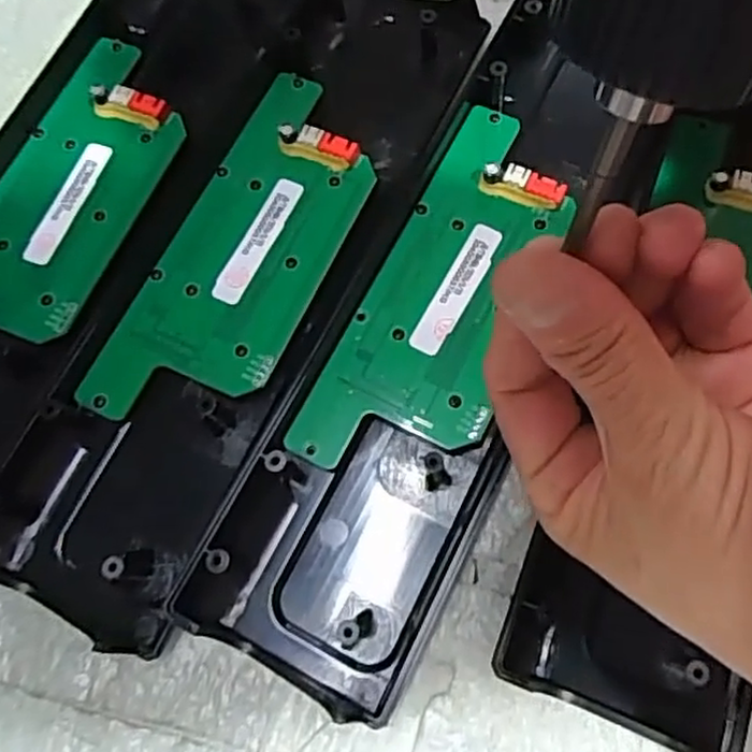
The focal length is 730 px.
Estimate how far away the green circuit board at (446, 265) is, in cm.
23.9
